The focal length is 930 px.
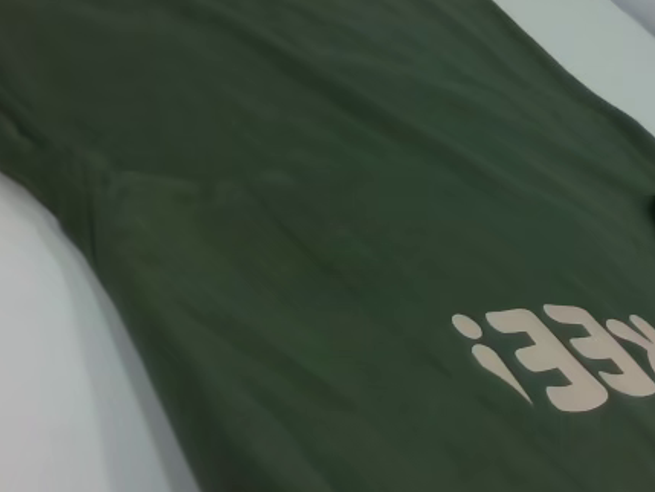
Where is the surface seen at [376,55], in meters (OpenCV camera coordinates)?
(0.028, -0.111, 0.553)

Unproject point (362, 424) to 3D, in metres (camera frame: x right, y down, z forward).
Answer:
(0.011, 0.055, 0.282)

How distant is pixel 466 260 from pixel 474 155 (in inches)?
4.35

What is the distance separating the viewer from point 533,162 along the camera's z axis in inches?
20.92

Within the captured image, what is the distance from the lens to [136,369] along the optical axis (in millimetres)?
263

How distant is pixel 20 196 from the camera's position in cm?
30.0

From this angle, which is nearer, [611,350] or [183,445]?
[183,445]

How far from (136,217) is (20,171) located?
39 mm

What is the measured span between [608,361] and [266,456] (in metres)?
0.20

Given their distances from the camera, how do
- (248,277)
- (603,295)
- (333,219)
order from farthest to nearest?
(603,295)
(333,219)
(248,277)

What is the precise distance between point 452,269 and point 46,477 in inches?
8.42

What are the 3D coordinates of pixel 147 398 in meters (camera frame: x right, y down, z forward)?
(-0.050, 0.042, 0.256)

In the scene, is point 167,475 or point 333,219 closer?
point 167,475

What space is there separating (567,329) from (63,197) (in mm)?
217

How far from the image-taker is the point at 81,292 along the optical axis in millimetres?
278

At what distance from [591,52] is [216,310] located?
0.61m

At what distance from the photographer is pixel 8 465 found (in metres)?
0.22

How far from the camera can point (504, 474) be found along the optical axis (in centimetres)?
29.6

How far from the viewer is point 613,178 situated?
1.868ft

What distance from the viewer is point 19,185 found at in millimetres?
303

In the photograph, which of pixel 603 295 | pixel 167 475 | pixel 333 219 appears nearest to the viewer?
pixel 167 475

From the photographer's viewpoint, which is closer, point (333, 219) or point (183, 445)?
point (183, 445)

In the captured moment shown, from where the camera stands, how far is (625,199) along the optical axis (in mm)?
551
